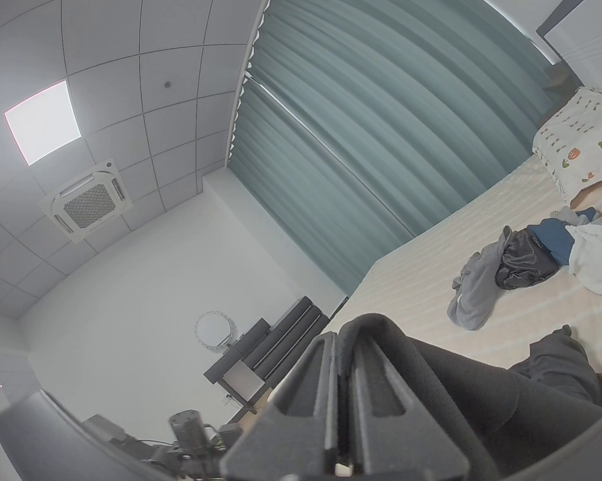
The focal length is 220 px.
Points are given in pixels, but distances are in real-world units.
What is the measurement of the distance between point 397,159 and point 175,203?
3.239m

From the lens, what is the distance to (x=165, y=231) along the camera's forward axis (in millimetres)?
3077

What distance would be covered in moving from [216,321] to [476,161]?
3302mm

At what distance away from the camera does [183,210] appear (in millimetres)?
3284

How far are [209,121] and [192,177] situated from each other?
94.6cm

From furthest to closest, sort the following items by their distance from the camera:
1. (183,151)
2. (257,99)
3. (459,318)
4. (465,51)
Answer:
(183,151), (257,99), (465,51), (459,318)

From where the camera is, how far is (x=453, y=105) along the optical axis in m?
1.034

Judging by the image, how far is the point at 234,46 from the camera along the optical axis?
66.35 inches

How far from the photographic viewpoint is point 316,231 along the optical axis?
2768mm

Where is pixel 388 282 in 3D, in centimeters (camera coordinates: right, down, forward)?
(52.9, 26.7, 125.6)

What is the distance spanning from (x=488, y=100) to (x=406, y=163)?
76.8 cm

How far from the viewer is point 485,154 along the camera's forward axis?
1060mm

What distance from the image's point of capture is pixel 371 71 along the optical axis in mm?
1263

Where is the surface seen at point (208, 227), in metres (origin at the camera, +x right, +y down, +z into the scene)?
(-1.443, -0.181, 3.312)

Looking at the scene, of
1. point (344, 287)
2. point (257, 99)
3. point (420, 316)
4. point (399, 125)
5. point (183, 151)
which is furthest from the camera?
point (344, 287)

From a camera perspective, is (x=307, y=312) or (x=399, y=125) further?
(x=307, y=312)

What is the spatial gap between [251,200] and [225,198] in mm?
394

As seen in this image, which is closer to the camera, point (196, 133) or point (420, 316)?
point (420, 316)

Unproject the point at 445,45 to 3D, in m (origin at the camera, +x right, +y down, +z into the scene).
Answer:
(0.858, -1.220, 0.839)

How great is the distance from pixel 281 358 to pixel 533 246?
2747 mm

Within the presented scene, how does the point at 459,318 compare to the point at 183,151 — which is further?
the point at 183,151

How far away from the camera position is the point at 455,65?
87.4 cm

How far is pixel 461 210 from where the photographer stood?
108.7 centimetres
